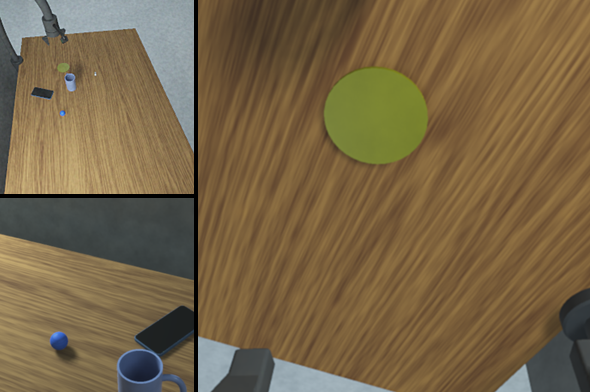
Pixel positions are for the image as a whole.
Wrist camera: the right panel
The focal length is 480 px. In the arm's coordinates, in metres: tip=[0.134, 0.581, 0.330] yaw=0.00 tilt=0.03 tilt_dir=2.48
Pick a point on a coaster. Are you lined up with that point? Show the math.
Coaster: at (375, 115)
Where the gripper would land: (415, 16)
Offset right in the image ≈ -0.037 m
Offset up in the image ≈ -0.080 m
Image right, in the arm's axes = (cos(yaw), sin(yaw)) = (cos(0.00), sin(0.00)) = (1.000, 0.000)
Image up, in the arm's axes = (-sin(yaw), cos(yaw)) = (0.000, 1.000)
Move = offset right × image right + offset up × image up = -0.037 × (1.000, 0.000) + (-0.080) × (0.000, 1.000) = (-0.037, -0.080) m
New position = tip + move = (0.134, 0.581) + (-0.037, -0.080) = (0.097, 0.501) m
Distance to move = √((-0.037)² + (-0.080)²) = 0.088 m
Lined up (within 0.02 m)? 0.088 ≥ 0.02, so no
